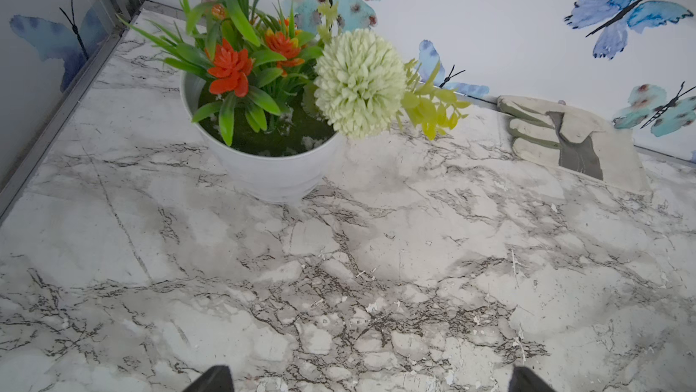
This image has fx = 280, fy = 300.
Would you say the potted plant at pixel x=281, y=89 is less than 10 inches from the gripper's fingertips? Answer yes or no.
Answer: Yes.
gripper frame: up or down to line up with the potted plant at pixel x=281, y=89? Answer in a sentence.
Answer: For pointing at the potted plant at pixel x=281, y=89, the required vertical shift in the tool frame is up.
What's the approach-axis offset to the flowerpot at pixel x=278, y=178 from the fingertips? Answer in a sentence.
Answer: Along where the gripper points, the separation between its tips and the flowerpot at pixel x=278, y=178 is 15.5 centimetres.
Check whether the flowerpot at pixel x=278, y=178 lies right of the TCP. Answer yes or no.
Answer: No.
